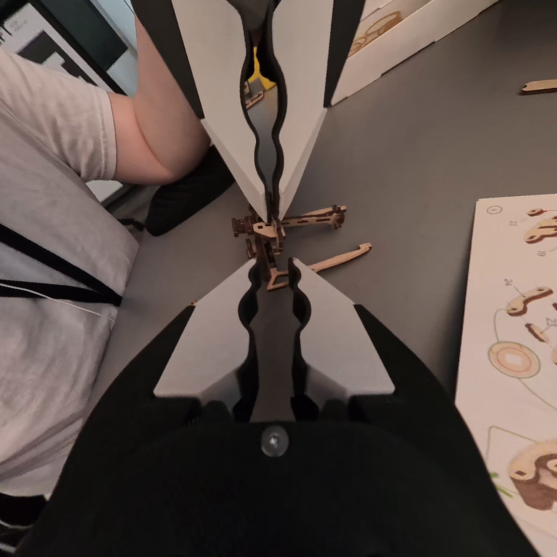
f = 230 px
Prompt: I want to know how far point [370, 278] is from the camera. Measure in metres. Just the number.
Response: 0.155

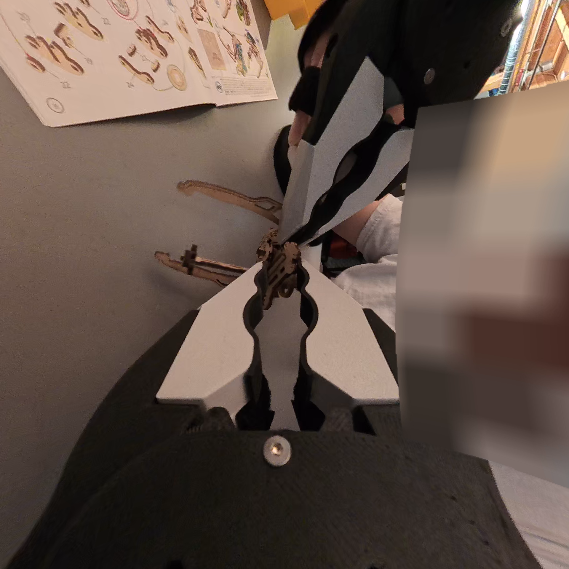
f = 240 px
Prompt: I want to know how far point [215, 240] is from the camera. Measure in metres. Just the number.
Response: 0.218

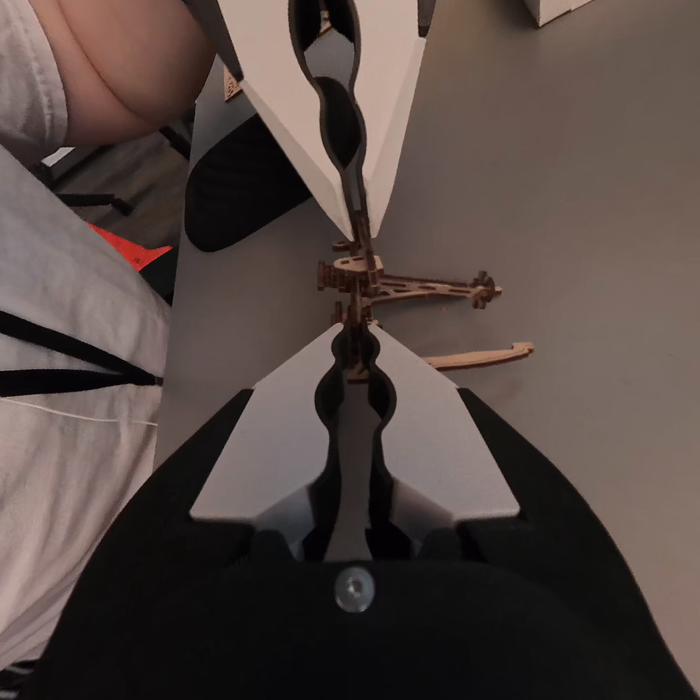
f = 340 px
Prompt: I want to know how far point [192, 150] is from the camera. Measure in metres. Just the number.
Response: 0.405

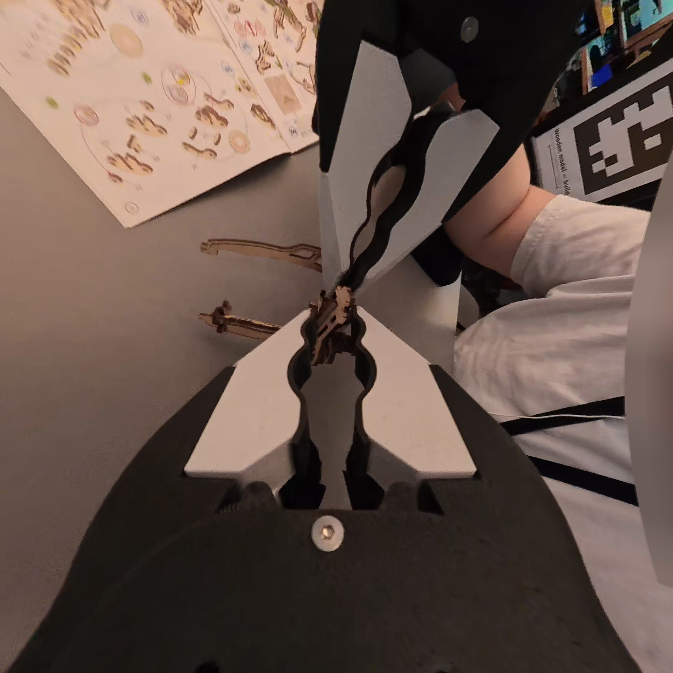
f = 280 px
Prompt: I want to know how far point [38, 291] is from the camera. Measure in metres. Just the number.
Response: 0.138

